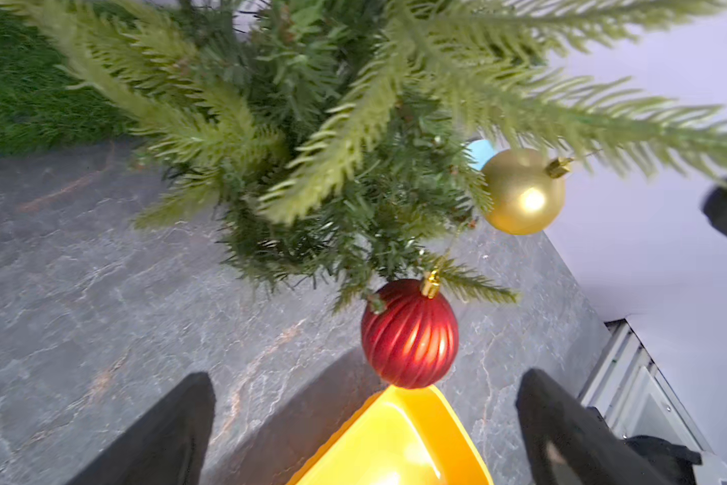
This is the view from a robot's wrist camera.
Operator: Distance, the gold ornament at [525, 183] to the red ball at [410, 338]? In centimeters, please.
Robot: Approximately 11.9 centimetres
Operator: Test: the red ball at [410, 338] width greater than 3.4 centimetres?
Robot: Yes
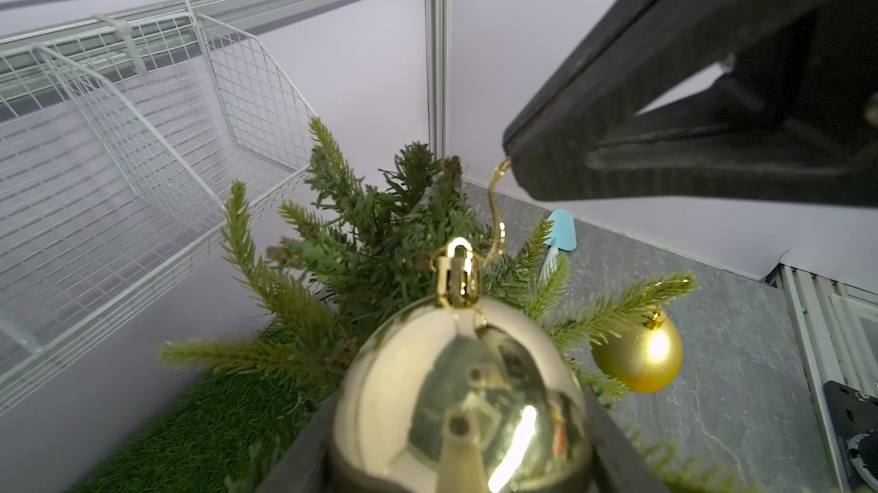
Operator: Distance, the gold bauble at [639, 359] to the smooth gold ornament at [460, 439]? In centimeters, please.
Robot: Approximately 20.2 centimetres
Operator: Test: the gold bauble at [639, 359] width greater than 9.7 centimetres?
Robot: No
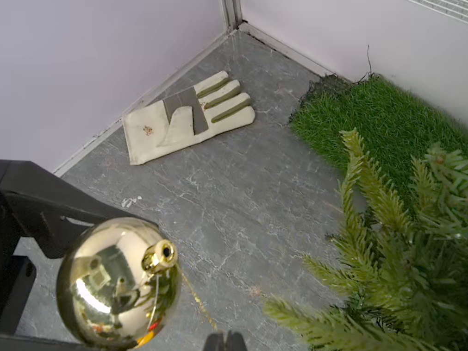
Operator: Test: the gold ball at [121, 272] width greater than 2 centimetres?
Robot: Yes
